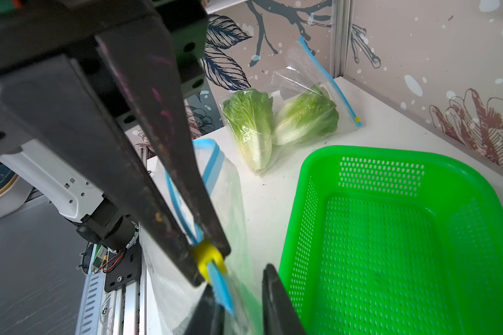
Would a gripper nudging the basket at (405, 269) straight to the image's vertical midline push it left or right? left
Sorting detections by x descending, would the basket at (405, 269) come before or after an object sitting exactly at the image centre? before
